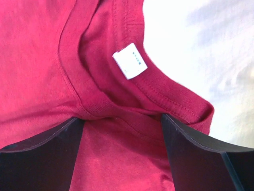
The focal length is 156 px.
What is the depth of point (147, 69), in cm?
13.8
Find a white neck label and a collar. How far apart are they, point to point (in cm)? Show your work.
White neck label: pixel (130, 60), depth ≈ 12.8 cm
Collar: pixel (99, 105), depth ≈ 13.5 cm
Gap across the image ≈ 4.5 cm
Depth gap = 13.5 − 12.8 = 0.7 cm
Total distance = √(gap across the image² + depth gap²) = √(4.5² + 0.7²) = 4.6 cm
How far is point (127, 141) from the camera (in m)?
0.155
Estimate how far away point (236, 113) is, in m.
0.155
